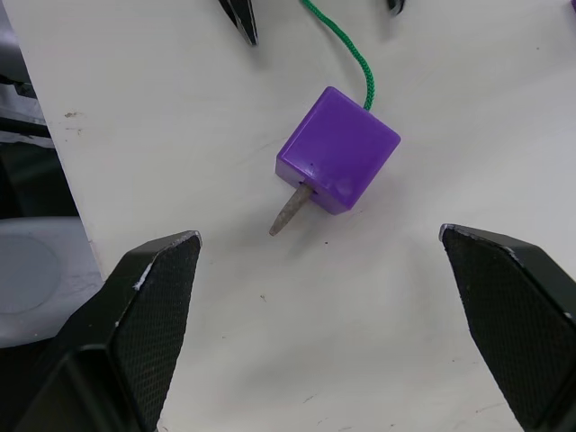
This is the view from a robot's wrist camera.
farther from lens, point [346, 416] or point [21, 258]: point [21, 258]
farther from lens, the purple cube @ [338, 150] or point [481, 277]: purple cube @ [338, 150]
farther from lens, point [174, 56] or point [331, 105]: point [174, 56]
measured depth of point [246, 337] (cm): 12.7
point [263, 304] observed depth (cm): 12.9
